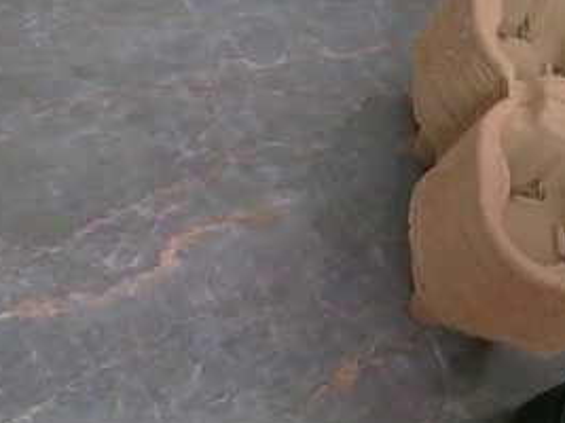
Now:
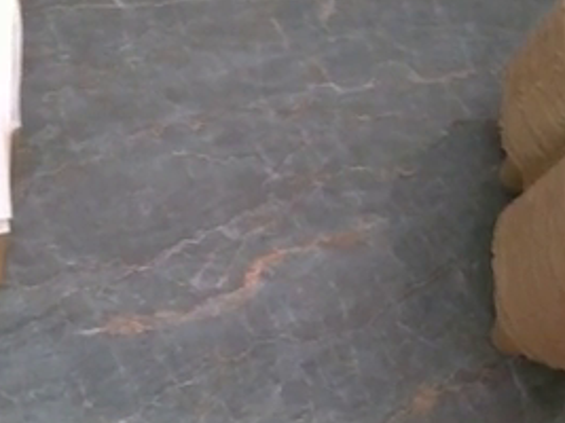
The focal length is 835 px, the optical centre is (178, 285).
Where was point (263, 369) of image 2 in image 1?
[182, 349]
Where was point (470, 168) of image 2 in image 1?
[385, 142]
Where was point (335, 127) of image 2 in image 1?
[248, 103]
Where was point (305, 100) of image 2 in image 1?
[218, 76]
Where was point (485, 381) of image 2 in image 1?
[406, 354]
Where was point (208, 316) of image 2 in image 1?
[123, 297]
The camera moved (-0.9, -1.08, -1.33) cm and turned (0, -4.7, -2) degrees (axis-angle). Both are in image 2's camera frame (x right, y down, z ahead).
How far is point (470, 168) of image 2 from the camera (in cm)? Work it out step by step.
Same point in image 1: (385, 142)
Lens distortion: small
Without the rotation = (385, 142) rotated by (0, 4.7, 2) degrees = (464, 147)
Shift in y = 147 - 168 = -21 px
Pixels from centre = 147 - 285 = -138 px
Depth = (focal length * move down - pixels from centre * move ahead) / shift = (835 * (-1.08) - (-138) * (-1.33)) / (-21) = (-901.8 - 183.54) / (-21) = -1085.34 / (-21) = 51.7 cm
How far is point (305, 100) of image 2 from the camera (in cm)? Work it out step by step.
Same point in image 1: (218, 76)
Lens distortion: small
Without the rotation = (218, 76) rotated by (0, 4.7, 2) degrees = (294, 77)
Shift in y = 77 - 100 = -23 px
Pixels from centre = 77 - 285 = -208 px
Depth = (focal length * move down - pixels from centre * move ahead) / shift = (835 * (-1.08) - (-208) * (-1.33)) / (-23) = (-901.8 - 276.64) / (-23) = -1178.44 / (-23) = 51.2 cm
